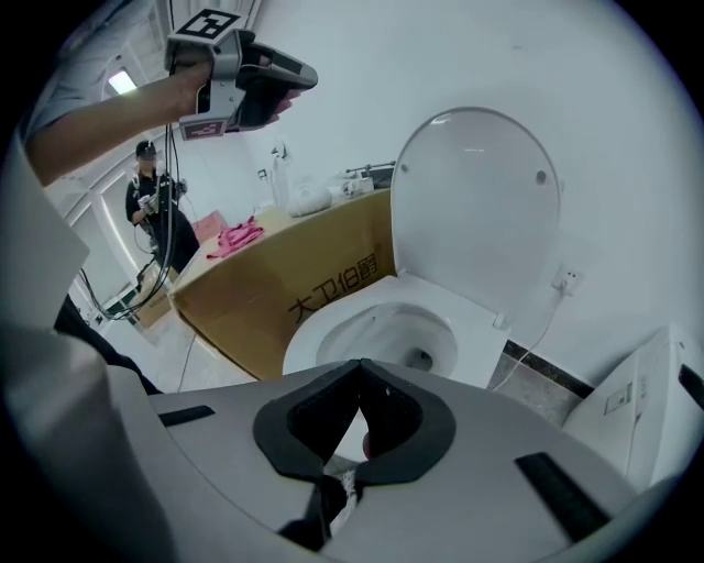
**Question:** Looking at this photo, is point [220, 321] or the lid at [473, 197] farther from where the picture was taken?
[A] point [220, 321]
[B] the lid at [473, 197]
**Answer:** A

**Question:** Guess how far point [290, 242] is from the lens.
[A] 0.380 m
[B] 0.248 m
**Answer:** A

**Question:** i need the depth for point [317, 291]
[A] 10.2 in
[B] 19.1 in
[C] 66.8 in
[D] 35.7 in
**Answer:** B

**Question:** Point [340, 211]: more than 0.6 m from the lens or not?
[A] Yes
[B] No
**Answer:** B

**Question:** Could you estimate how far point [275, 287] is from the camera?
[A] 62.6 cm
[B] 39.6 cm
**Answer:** B

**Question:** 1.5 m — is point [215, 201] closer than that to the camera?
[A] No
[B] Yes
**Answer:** A

